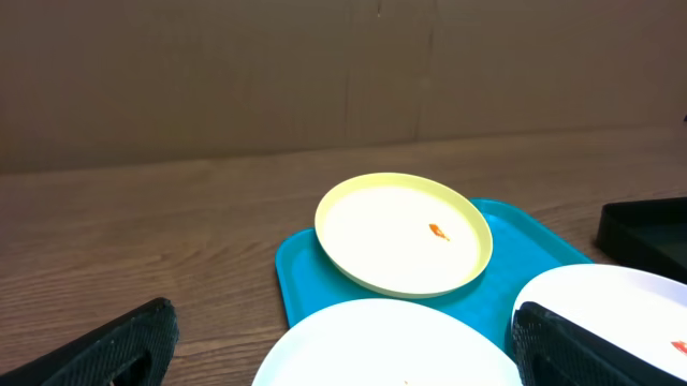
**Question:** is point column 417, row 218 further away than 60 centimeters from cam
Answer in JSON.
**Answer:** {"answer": false}

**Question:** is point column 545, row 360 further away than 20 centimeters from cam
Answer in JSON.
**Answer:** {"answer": false}

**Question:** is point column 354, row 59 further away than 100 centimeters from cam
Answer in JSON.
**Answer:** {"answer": false}

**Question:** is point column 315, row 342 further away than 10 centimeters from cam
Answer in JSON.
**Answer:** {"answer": true}

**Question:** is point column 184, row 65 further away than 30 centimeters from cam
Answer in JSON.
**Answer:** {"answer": true}

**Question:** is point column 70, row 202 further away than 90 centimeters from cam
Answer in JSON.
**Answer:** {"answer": false}

